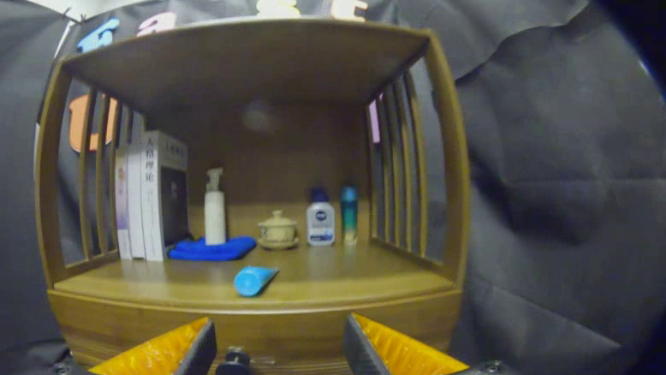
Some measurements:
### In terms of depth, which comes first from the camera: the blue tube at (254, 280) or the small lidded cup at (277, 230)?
The blue tube

